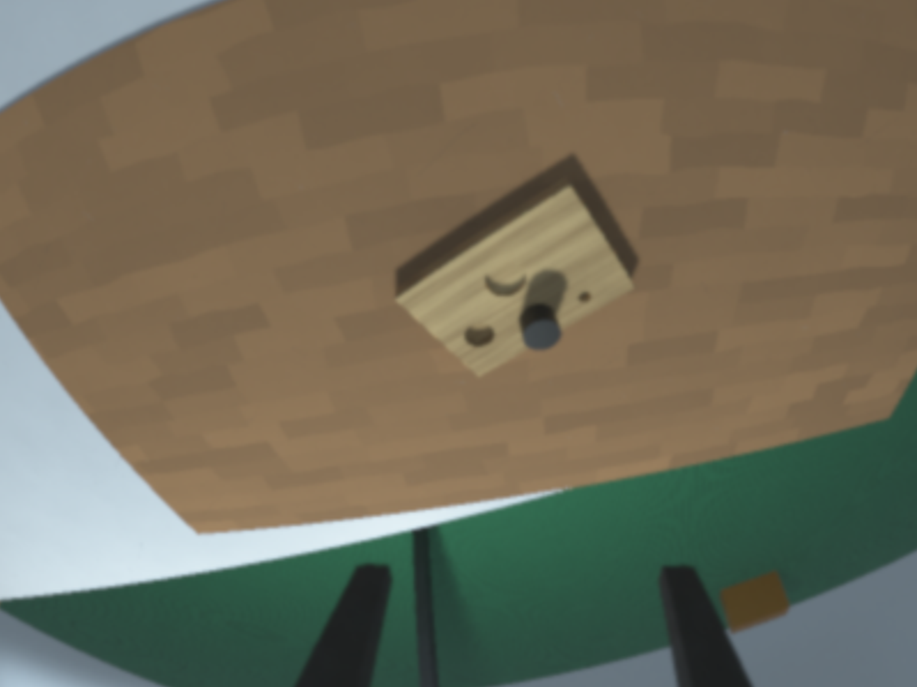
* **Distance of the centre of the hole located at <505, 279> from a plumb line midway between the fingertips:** 4.7 cm
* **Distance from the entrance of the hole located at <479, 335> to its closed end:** 0.6 cm
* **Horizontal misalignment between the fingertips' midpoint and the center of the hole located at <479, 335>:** 7.9 cm
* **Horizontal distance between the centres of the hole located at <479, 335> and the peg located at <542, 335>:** 3.3 cm
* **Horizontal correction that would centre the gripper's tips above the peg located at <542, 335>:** 7.9 cm
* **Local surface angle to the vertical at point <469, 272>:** 90 deg
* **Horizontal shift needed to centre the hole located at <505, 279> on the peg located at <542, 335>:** 3.2 cm
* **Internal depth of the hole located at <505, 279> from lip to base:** 0.4 cm
